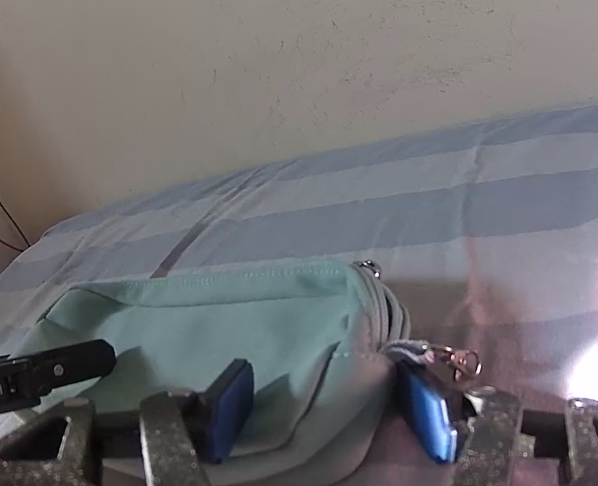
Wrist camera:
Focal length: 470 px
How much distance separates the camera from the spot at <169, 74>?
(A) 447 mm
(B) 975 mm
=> (A) 447 mm
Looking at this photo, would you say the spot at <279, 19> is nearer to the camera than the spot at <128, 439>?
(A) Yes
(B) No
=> (B) No
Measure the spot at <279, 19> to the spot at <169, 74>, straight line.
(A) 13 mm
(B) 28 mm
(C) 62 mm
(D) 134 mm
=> (D) 134 mm
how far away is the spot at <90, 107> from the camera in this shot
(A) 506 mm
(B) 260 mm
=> (A) 506 mm
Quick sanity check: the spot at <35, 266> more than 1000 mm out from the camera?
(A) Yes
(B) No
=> (B) No
